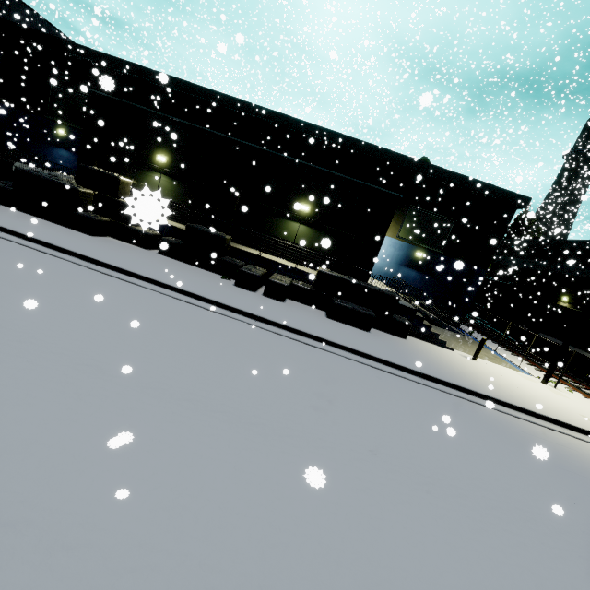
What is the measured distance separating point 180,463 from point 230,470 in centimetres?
69

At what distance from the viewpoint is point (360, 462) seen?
524 cm

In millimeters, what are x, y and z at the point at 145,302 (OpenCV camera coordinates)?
(-4463, 233, 8789)

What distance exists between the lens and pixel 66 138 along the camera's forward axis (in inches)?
949

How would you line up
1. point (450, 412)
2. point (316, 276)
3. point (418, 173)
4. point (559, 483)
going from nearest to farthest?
1. point (559, 483)
2. point (450, 412)
3. point (316, 276)
4. point (418, 173)

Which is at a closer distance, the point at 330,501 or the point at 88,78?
the point at 330,501

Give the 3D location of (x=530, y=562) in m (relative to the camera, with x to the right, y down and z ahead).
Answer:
(3.49, 3.97, 4.37)

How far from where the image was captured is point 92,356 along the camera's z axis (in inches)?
221

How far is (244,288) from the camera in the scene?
13.0m

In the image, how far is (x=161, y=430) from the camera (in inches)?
176

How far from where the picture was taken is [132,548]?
294 cm

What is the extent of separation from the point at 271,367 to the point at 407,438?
3479 millimetres

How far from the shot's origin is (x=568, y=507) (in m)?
6.00

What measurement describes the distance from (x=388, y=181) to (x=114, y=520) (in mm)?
24387

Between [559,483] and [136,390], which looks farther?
[559,483]

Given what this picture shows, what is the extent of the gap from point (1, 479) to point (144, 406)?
5.94 ft

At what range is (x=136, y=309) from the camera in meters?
8.19

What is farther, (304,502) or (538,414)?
(538,414)

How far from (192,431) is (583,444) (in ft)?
39.8

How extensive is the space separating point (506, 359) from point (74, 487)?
69.4 ft

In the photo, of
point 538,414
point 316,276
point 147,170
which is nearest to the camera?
point 538,414

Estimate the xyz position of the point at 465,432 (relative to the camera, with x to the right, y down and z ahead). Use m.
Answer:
(4.37, 3.54, 7.58)

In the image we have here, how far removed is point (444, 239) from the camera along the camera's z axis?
23.4 m
